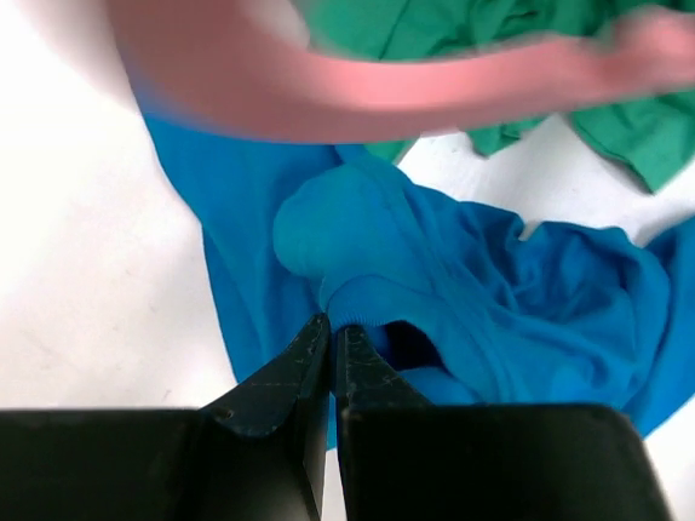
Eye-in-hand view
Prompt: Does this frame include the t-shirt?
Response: Yep

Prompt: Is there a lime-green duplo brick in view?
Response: Nope

